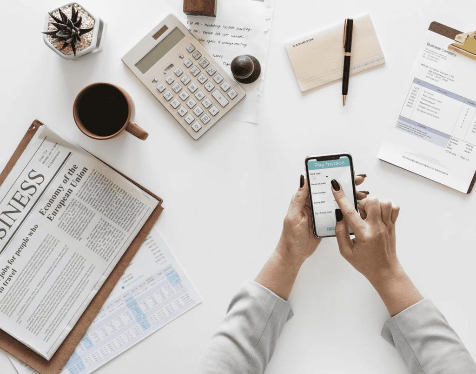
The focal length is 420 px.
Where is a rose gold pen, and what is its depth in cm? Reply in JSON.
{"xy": [347, 56], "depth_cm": 67.4}
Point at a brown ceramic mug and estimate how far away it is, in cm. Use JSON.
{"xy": [105, 112], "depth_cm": 65.6}
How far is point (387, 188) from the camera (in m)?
0.698
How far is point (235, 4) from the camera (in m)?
0.686
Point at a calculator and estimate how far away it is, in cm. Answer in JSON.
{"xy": [183, 76], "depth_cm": 68.3}
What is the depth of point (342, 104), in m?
0.693
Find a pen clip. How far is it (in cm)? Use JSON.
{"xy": [344, 33], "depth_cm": 68.0}
